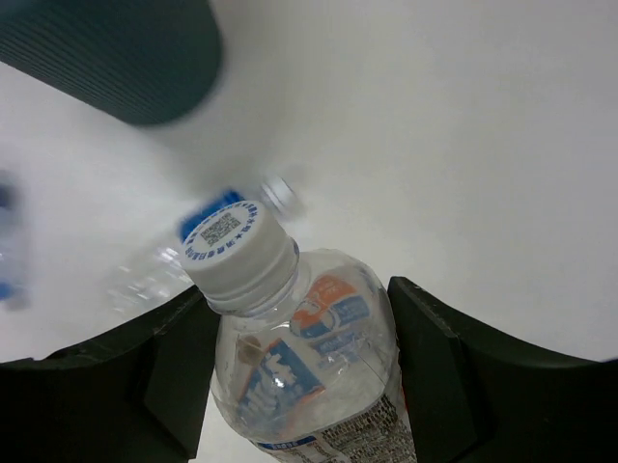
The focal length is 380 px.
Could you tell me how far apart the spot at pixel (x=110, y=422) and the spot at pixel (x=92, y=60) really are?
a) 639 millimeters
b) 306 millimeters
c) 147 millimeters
b
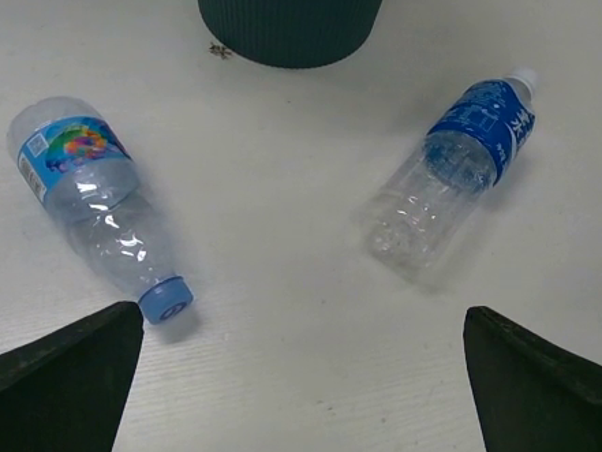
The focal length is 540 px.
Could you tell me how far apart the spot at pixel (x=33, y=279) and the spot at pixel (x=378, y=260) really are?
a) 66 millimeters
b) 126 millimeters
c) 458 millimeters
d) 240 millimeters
d
